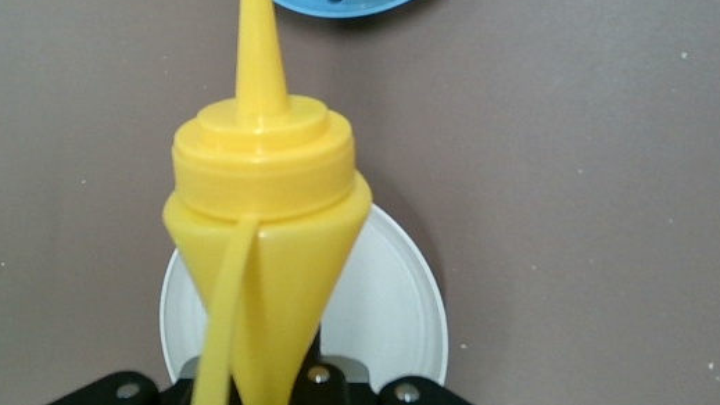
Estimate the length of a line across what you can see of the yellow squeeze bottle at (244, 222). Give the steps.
Physical size ≈ 3.8 cm
Opposite edges: (164, 212), (355, 237)
Size in the image = √((355 - 164)² + (237 - 212)²) = 193 px
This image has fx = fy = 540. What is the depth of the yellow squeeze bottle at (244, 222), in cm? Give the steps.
Depth = focal length × physical size / size in the image = 540 × 3.8 / 193 = 10.6 cm
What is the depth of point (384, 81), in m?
0.36
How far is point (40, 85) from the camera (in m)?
0.45
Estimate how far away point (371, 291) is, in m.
0.35
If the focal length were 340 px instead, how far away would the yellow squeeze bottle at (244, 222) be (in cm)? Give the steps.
Depth = focal length × physical size / size in the image = 340 × 3.8 / 193 = 6.7 cm
